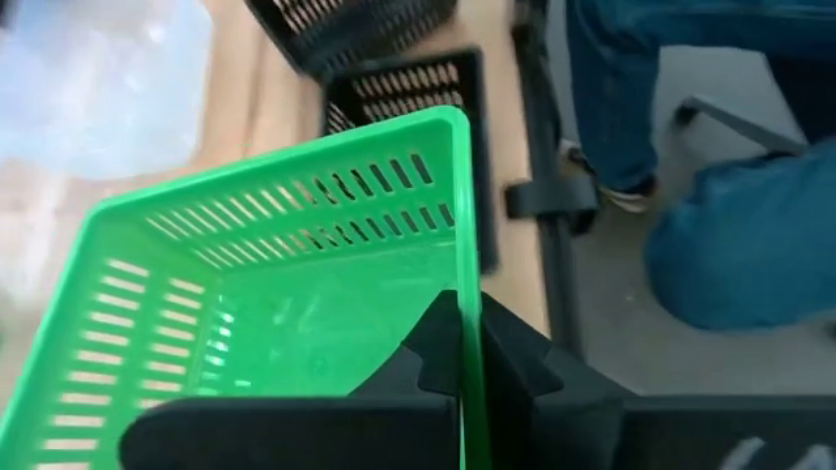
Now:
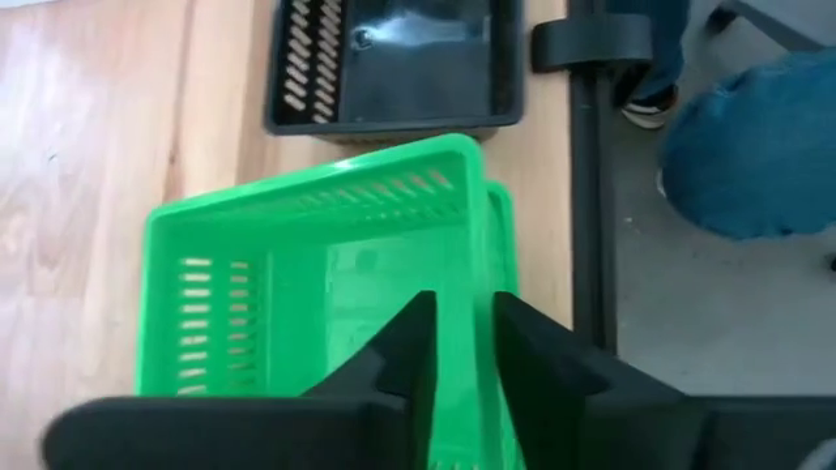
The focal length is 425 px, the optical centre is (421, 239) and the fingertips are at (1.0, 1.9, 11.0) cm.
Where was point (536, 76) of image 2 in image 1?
[510, 222]
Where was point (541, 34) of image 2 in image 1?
[513, 192]
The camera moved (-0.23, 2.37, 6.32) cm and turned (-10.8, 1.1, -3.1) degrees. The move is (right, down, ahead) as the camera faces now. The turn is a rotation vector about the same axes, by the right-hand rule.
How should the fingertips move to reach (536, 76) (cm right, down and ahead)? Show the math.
Match in image 1: (510, 222)
Lens distortion: small
With the camera's turn undone = (510, 222) rotated by (10.8, -1.1, 3.1) degrees = (507, 145)
Shift in y = 145 - 76 = 69 px
Pixels from centre = 145 - 239 = -94 px
Depth = (focal length * move down - pixels from centre * move ahead) / shift = (425 * 2.37 - (-94) * 6.32) / 69 = (1007.25 - (-594.08)) / 69 = 1601.33 / 69 = 23.2 cm
Right of the camera = (x - centre x) * depth / focal length = (536 - 421) * 23.2 / 425 = 6.3 cm
Down from the camera = (y - centre y) * depth / focal length = (76 - 239) * 23.2 / 425 = -8.9 cm
Offset = (right, down, depth) - fingertips = (6.3, -8.9, 23.2) - (1.0, 1.9, 11.0) = (5.3, -10.8, 12.2) cm
If I closed now, would that point be between the fingertips? no
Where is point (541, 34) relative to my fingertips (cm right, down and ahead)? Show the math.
Match in image 1: (513, 192)
Lens distortion: small
With the camera's turn undone = (513, 192) rotated by (10.8, -1.1, 3.1) degrees = (513, 114)
Shift in y = 114 - 34 = 80 px
Pixels from centre = 114 - 239 = -125 px
Depth = (focal length * move down - pixels from centre * move ahead) / shift = (425 * 2.37 - (-125) * 6.32) / 80 = (1007.25 - (-790)) / 80 = 1797.25 / 80 = 22.5 cm
Right of the camera: about 6.4 cm
Down from the camera: about -11.0 cm
Offset = (right, down, depth) - fingertips = (6.4, -11.0, 22.5) - (1.0, 1.9, 11.0) = (5.4, -12.9, 11.5) cm
If I closed now, would that point be between the fingertips? no
